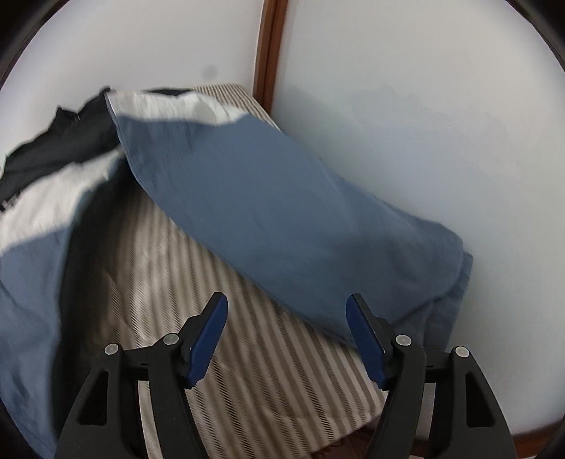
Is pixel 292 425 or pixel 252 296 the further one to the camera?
pixel 252 296

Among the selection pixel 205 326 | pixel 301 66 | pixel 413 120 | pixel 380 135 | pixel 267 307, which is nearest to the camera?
pixel 205 326

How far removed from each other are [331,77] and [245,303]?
0.361 meters

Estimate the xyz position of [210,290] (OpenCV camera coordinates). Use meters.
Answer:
(-0.051, 0.035, 0.140)

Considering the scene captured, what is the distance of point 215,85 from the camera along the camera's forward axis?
0.450m

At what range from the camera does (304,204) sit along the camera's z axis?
0.185 m

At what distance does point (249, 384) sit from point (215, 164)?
0.646 ft

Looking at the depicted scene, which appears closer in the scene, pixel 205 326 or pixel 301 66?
pixel 205 326

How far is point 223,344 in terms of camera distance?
12.0 cm

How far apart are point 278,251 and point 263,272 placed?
0.019m

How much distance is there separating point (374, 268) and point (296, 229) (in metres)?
0.067

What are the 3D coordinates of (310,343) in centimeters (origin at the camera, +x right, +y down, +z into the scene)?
(1.7, 6.9, 13.3)

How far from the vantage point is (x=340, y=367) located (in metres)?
0.126

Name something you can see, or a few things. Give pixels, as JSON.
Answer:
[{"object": "brown wooden strip", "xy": [270, 49]}, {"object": "striped bed", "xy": [219, 353]}]

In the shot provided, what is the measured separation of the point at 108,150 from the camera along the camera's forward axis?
18.2 centimetres

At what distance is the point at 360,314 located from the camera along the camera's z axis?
0.087 metres

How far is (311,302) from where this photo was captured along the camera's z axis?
13.6 cm

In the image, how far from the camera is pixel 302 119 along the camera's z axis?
1.307ft
